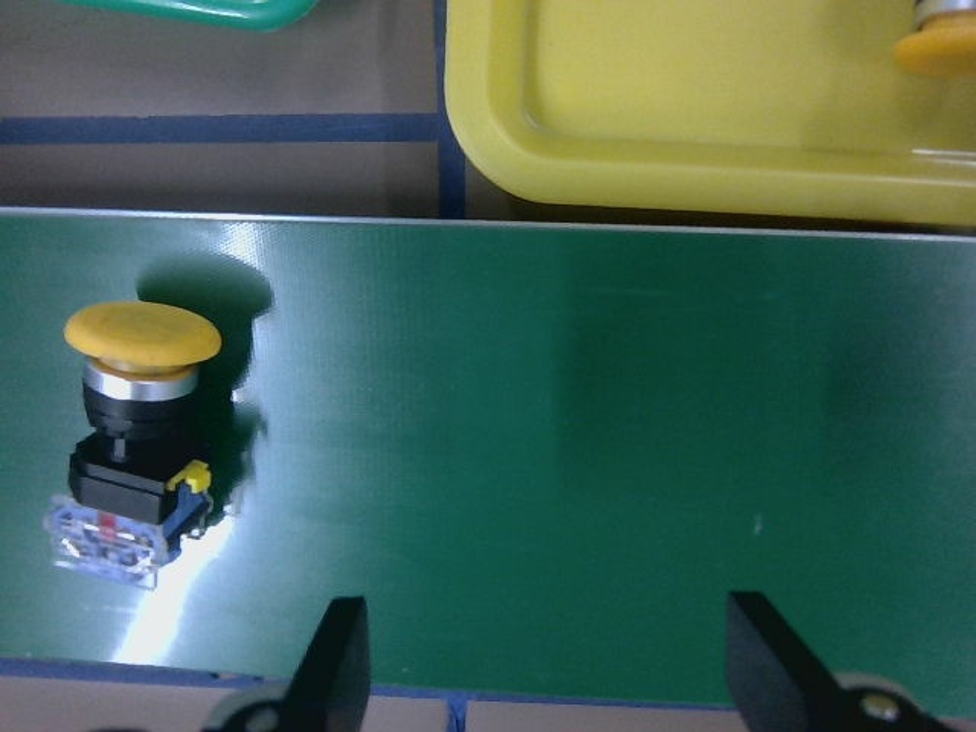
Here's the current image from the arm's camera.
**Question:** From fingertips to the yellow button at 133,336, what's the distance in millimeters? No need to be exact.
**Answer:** 135 millimeters

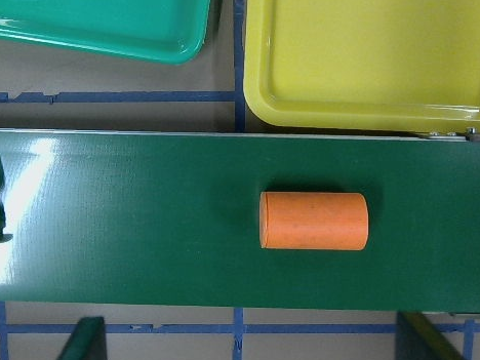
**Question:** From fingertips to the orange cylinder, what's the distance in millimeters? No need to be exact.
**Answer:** 220 millimeters

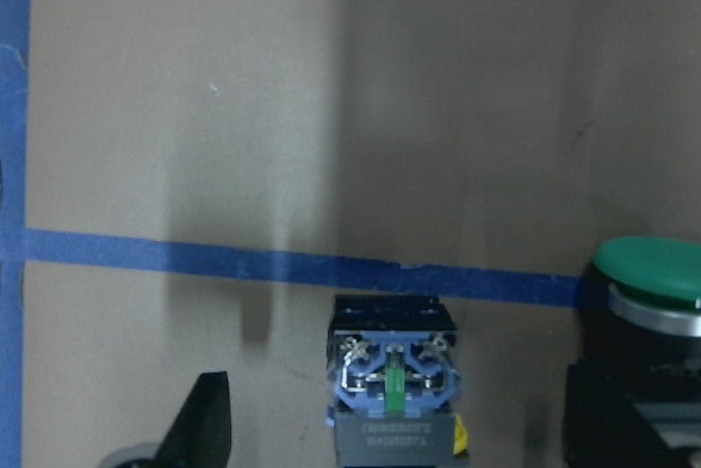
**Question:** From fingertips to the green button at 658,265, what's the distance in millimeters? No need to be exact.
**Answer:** 79 millimeters

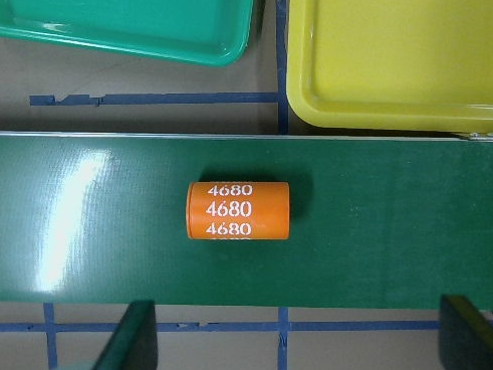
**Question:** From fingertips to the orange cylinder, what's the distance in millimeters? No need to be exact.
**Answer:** 209 millimeters

